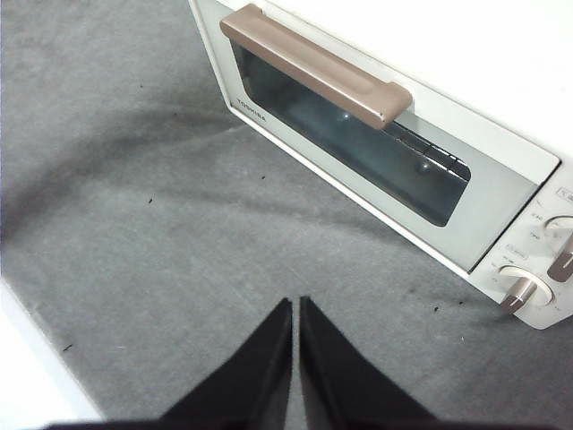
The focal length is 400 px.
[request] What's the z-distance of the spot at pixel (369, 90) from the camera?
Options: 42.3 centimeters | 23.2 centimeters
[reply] 23.2 centimeters
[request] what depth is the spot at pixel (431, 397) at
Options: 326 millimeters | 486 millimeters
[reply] 326 millimeters
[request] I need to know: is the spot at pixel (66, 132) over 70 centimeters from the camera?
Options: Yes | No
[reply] No
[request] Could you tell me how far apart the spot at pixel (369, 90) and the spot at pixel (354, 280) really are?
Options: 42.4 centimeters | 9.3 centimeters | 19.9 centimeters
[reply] 19.9 centimeters
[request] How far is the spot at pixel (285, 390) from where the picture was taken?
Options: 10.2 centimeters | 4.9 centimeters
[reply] 10.2 centimeters
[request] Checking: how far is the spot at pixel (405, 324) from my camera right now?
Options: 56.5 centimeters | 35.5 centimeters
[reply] 35.5 centimeters
